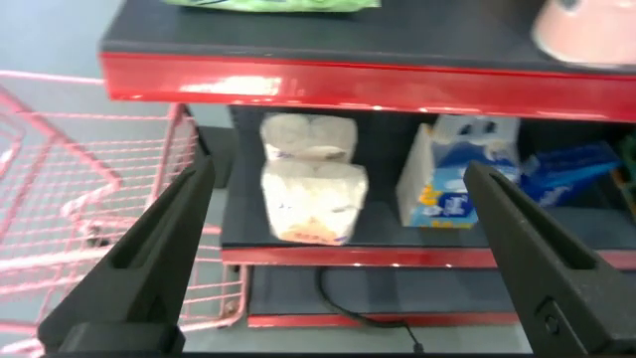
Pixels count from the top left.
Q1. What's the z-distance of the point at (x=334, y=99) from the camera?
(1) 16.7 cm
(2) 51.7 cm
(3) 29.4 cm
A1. 3

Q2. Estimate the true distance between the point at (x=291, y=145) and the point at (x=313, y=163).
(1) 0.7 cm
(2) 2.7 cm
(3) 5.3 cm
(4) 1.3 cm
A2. 3

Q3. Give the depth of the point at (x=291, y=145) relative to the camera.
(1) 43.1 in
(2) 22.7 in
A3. 2

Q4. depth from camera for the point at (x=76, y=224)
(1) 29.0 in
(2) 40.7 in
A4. 2

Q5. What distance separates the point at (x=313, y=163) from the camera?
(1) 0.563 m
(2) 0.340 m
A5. 1

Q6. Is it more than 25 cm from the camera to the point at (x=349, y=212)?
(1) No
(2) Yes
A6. 2

